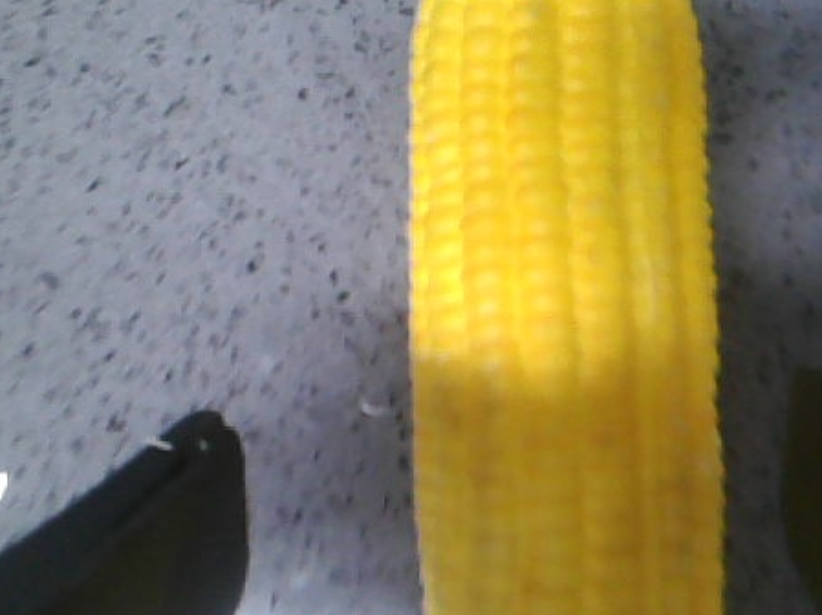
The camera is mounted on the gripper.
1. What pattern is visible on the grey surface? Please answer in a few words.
Scattered dark speckles
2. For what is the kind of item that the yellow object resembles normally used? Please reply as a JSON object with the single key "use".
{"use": "eating as food"}
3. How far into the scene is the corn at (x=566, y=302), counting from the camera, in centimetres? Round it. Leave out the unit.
13
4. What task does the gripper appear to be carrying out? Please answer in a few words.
Reaching to grasp an ear of corn
